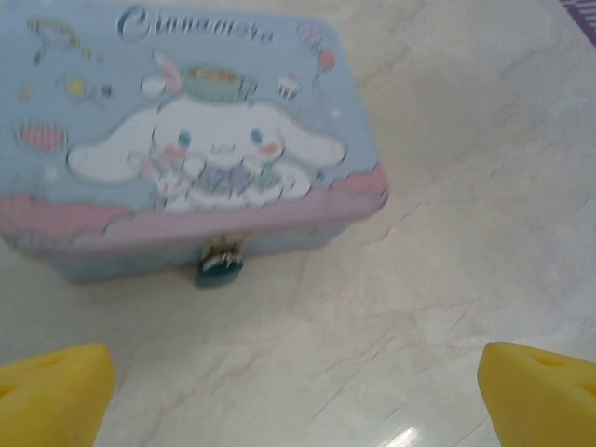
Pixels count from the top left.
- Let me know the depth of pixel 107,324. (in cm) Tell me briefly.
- Pixel 107,324 appears at a camera distance of 19.9 cm.
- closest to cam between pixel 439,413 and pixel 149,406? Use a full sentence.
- Comparing how far pixel 439,413 and pixel 149,406 are from the camera, the nearer is pixel 149,406.
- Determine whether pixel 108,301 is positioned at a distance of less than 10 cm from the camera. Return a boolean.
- False
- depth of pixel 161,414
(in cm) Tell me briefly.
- The distance between the lens and pixel 161,414 is 19.2 cm.
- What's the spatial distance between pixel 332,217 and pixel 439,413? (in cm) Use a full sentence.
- Measured point to point, pixel 332,217 and pixel 439,413 are 15.9 cm apart.
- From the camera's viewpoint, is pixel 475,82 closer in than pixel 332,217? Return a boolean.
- False
